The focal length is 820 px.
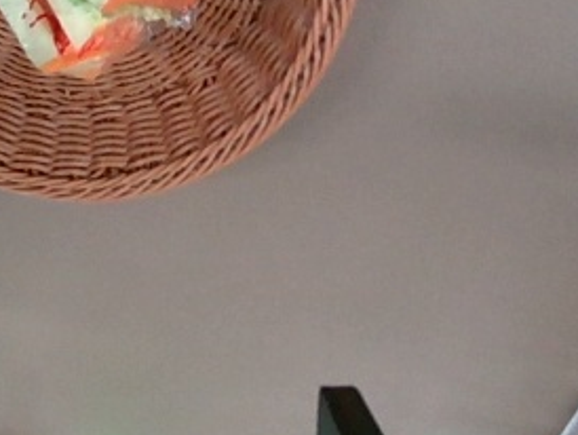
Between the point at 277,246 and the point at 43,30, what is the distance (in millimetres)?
257

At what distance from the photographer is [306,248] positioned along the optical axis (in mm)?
537

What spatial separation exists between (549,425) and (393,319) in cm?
15.4

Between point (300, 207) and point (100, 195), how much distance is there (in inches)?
5.26

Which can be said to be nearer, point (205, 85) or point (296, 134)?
point (205, 85)

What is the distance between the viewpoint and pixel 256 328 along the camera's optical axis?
577mm

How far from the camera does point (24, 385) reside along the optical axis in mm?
609

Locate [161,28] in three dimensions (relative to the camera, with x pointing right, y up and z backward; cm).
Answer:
(-6.9, 10.2, -42.8)

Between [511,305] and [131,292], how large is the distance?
25.2 cm

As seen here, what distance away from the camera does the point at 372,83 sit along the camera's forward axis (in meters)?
0.468

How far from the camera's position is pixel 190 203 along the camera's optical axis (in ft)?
1.690

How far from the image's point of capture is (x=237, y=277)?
0.550 metres

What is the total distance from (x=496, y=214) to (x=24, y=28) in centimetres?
32.1

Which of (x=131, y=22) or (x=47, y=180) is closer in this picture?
(x=131, y=22)

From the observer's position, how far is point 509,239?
53.5 cm

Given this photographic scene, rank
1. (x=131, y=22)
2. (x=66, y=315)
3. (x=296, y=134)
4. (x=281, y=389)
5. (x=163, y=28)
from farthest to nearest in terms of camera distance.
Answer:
(x=281, y=389) → (x=66, y=315) → (x=296, y=134) → (x=163, y=28) → (x=131, y=22)

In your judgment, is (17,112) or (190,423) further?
(190,423)

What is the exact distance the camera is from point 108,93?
1.484ft

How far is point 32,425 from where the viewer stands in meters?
0.634

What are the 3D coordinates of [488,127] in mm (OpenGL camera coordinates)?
(114, 53, -487)

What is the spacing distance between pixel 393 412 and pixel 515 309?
124 millimetres

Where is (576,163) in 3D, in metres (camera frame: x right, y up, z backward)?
(0.168, 0.033, -0.503)

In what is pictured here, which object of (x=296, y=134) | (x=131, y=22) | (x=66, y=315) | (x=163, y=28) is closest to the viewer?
(x=131, y=22)
